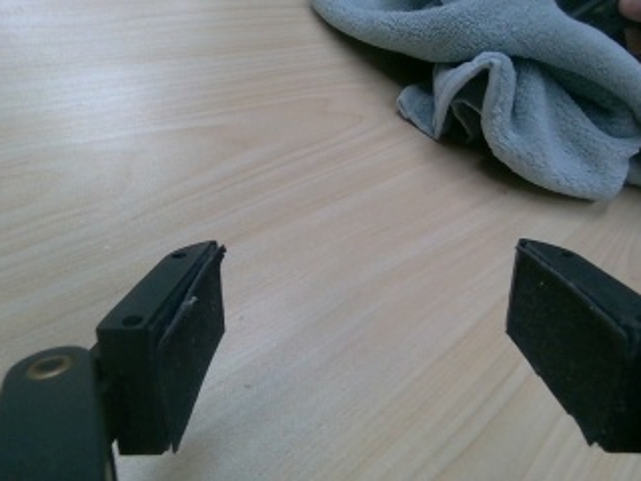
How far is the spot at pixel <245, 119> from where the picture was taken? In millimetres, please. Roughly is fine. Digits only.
236
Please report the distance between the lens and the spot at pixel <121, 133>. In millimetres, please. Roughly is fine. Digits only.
203
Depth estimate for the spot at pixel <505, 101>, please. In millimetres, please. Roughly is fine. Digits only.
238
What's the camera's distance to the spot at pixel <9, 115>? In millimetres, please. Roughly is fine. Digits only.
191
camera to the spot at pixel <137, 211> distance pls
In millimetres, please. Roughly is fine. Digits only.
178
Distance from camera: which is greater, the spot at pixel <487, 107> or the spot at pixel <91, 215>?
spot at pixel <487, 107>
